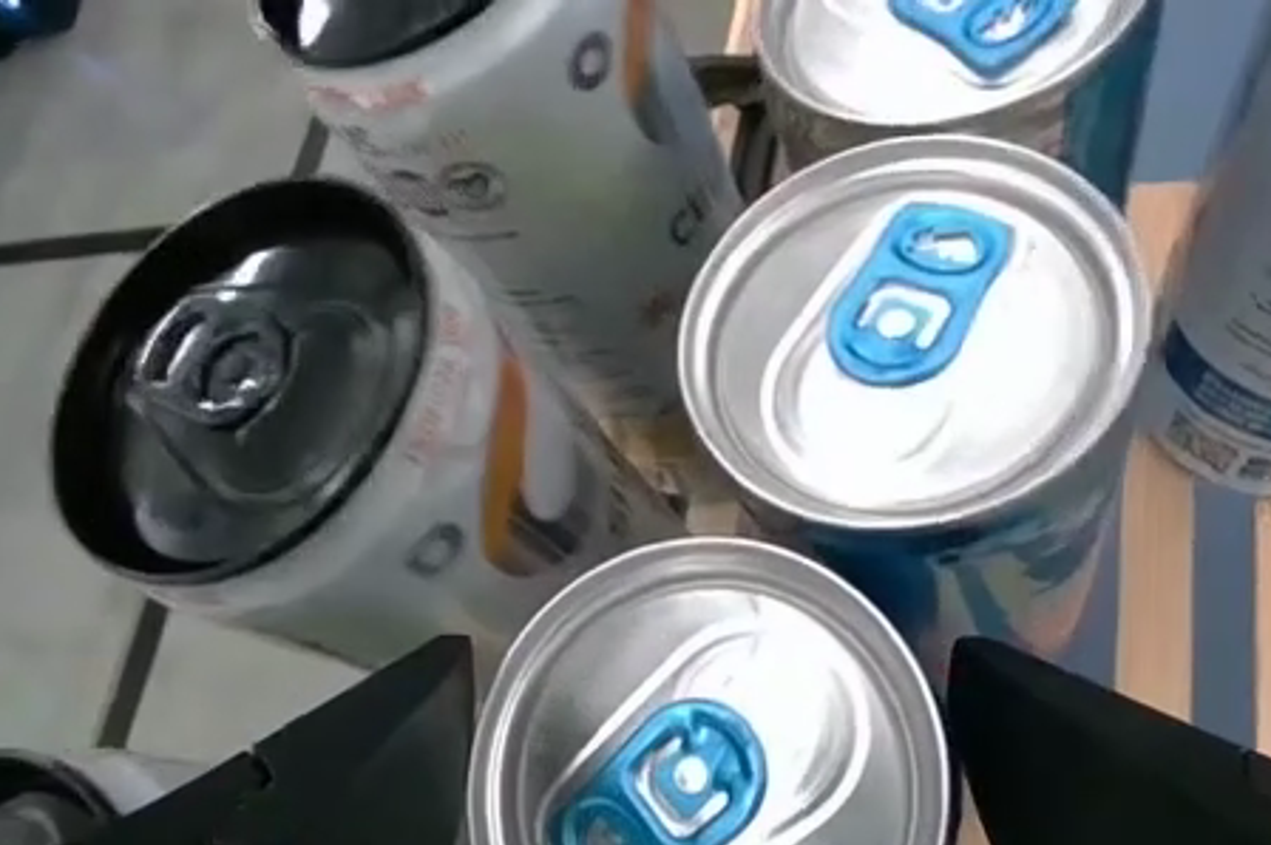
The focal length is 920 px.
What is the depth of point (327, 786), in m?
0.069
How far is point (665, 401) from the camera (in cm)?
19.4
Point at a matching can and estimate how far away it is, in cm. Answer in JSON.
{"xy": [347, 483], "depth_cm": 9.5}
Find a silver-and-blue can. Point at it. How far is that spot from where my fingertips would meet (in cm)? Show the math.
Where the fingertips would meet: pixel (715, 680), depth ≈ 11.0 cm
Silver-and-blue can: pixel (1022, 72), depth ≈ 10.5 cm
Forward = object depth - fingertip depth = 10.5 - 11.0 = -0.5 cm
Right of the fingertips ≈ 3.5 cm
Down from the fingertips ≈ -7.1 cm
Total distance = √(forward² + right² + down²) = √((-0.5)² + 3.5² + (-7.1)²) = 7.9 cm
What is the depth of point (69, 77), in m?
2.427
